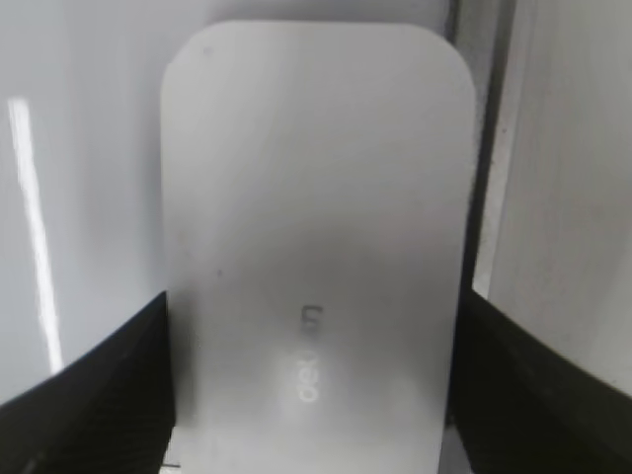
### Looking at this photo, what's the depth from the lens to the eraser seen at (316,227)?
0.10 metres

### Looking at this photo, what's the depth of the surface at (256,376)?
0.10 metres

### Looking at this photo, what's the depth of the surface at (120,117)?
0.13 metres

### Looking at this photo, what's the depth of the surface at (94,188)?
0.14 metres

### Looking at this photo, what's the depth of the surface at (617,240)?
0.14 metres

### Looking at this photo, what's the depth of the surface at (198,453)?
0.11 metres

